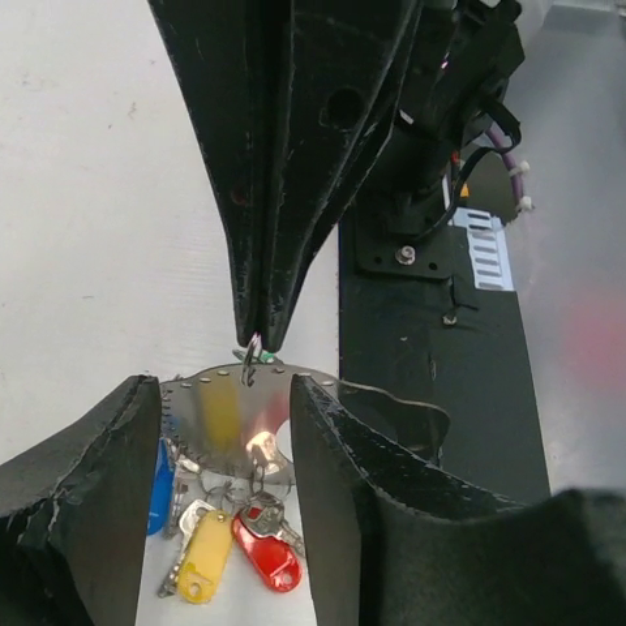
Operator: Could the gripper sweep through the whole left half of the photo and hit the yellow tag seen at (211, 540)?
Robot: Yes.
Operator: Would the yellow tag seen at (211, 540) sit on the left once the photo is rotated through 180 degrees?
Robot: No.
